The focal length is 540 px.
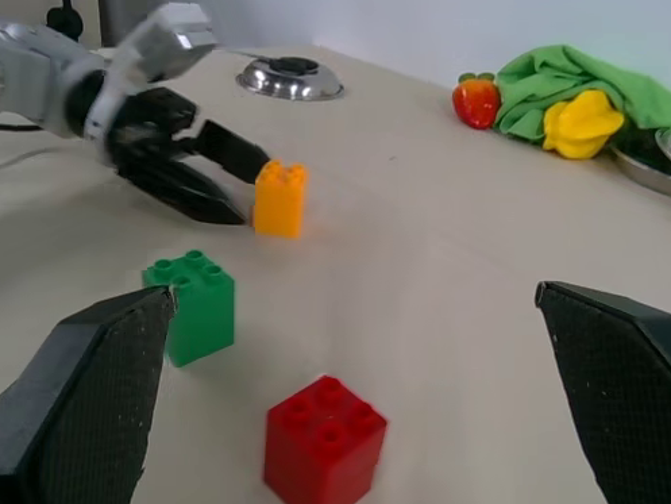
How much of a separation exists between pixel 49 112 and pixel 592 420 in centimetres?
36.4

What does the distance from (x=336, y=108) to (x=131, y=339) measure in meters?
0.589

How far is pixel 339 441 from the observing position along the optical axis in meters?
0.173

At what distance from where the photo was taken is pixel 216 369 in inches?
9.90

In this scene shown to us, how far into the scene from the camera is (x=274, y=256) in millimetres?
340

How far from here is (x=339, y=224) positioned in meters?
0.387

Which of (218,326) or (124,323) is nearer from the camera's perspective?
(124,323)

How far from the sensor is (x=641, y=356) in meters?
0.071

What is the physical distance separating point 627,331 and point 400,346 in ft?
0.679

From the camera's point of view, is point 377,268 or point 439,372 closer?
point 439,372

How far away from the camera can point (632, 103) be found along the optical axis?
1.945ft

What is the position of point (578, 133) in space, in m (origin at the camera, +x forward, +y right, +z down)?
(0.566, 0.258, -0.126)

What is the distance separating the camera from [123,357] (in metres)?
0.078

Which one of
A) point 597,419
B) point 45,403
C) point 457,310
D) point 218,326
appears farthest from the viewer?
point 457,310

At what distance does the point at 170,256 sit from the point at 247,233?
5.7 centimetres

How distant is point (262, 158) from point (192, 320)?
0.593 feet

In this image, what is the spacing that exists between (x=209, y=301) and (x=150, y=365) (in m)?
0.155

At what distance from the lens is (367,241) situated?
37.3cm

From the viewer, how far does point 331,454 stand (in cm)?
17.1

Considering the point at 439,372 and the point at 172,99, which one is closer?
the point at 439,372

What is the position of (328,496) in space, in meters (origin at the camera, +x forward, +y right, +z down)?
(0.177, -0.002, 0.083)

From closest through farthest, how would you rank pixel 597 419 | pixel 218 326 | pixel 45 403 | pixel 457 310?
pixel 45 403, pixel 597 419, pixel 218 326, pixel 457 310

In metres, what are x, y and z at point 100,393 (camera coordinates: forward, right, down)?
(0.070, -0.031, 0.019)
